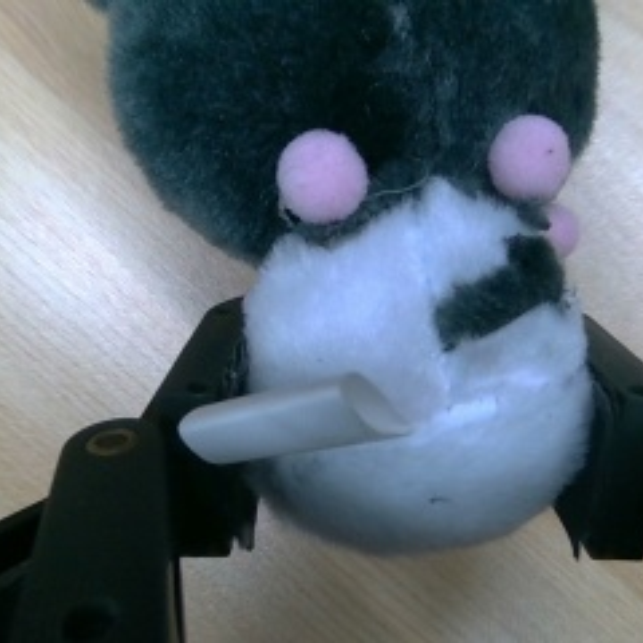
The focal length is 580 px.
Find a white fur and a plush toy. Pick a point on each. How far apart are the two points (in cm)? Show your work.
White fur: at (435, 488), depth ~ 6.2 cm
Plush toy: at (354, 132), depth ~ 6.3 cm
Difference across the image ~ 3.9 cm
Depth difference = 6.3 - 6.2 = 0.1 cm
Total distance = sqrt(difference across the image**2 + depth difference**2) = sqrt(3.9**2 + 0.1**2) = 3.9 cm
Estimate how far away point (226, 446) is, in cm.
6.8
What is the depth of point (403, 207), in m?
0.06
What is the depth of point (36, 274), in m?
0.13
